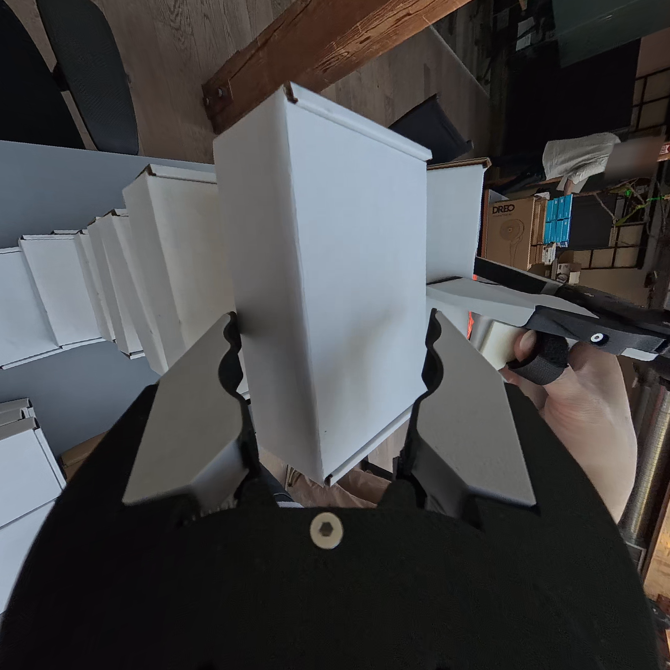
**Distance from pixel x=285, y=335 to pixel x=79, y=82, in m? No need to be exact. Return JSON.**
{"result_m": 0.7}

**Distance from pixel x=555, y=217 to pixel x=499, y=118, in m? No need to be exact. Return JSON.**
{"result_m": 3.9}

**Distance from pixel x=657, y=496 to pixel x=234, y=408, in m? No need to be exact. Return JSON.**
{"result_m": 7.2}

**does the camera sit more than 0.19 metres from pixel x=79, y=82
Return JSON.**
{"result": true}

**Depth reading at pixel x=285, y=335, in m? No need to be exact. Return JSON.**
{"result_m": 0.1}

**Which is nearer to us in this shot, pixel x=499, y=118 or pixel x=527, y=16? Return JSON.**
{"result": "pixel x=527, y=16"}

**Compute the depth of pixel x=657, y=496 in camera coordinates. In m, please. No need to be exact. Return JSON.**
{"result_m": 4.5}

